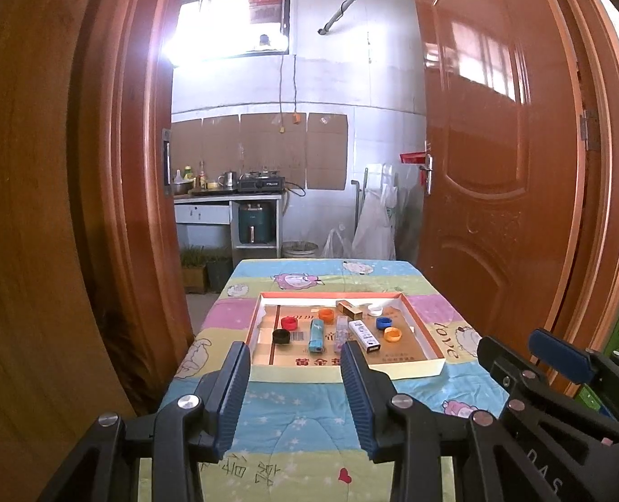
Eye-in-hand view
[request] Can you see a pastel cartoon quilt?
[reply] yep
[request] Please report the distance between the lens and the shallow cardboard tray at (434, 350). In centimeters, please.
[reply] 39.0 cm
